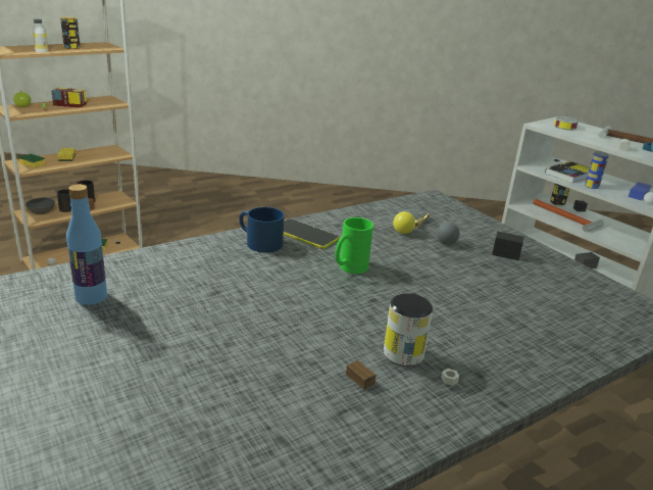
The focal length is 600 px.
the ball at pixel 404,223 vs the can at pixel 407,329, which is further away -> The ball.
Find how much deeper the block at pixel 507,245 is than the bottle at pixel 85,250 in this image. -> Approximately 0.34m.
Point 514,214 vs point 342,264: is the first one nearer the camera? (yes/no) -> No.
